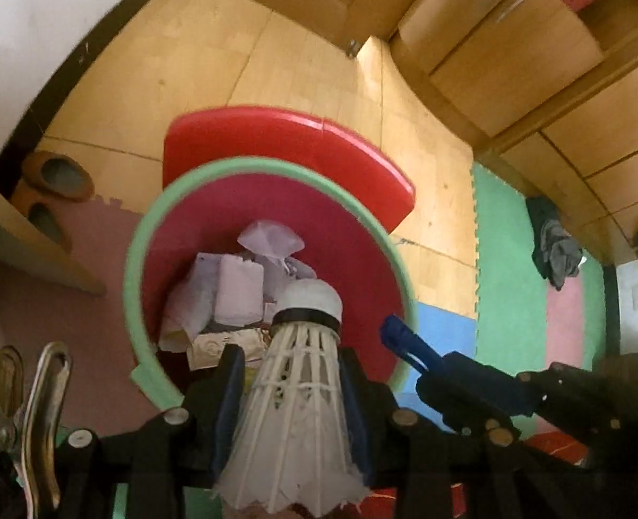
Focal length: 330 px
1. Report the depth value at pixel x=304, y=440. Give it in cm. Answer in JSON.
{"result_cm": 7.6}
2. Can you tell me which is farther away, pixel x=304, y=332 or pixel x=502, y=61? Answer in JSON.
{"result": "pixel x=502, y=61"}
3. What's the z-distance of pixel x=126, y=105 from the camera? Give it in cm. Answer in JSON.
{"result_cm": 71.9}
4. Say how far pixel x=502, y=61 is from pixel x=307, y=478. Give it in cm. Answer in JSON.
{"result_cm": 122.2}
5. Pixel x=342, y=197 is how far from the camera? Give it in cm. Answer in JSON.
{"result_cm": 30.9}
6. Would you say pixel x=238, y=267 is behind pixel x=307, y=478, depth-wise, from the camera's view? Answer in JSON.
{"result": true}
